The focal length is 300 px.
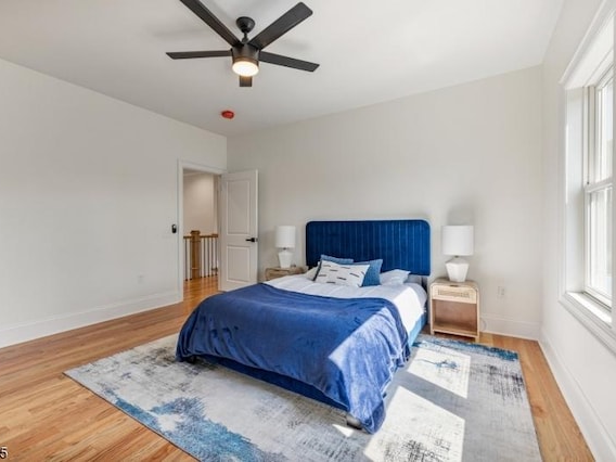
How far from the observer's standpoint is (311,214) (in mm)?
4498

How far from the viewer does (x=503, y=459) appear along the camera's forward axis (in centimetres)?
157

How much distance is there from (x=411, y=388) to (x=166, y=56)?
352 centimetres

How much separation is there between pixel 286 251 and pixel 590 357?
3366 mm

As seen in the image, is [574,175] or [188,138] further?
[188,138]

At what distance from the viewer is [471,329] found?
3283mm

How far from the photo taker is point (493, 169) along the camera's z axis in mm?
3338

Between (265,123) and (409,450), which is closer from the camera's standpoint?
(409,450)

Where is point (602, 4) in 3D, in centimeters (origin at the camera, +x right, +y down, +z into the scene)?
(150, -115, 161)

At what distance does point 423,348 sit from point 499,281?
1182 millimetres

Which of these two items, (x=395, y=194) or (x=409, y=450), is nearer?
(x=409, y=450)

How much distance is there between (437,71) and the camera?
10.5ft

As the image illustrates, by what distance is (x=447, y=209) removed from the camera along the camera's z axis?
11.7 ft

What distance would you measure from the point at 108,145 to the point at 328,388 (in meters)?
3.87

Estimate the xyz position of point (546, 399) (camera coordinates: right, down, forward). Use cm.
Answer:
(159, 113, 211)

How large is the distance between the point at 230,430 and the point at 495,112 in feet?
12.4

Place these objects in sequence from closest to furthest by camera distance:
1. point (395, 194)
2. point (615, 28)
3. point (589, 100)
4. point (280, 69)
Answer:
point (615, 28)
point (589, 100)
point (280, 69)
point (395, 194)

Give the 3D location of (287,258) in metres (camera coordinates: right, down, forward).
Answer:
(-0.31, 0.41, 4.50)

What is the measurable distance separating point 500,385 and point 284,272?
2.76 m

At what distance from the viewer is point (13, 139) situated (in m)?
2.96

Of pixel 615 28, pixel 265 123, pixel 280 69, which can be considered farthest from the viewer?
pixel 265 123

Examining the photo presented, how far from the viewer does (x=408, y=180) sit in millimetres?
3782

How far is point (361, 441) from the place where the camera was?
65.8 inches
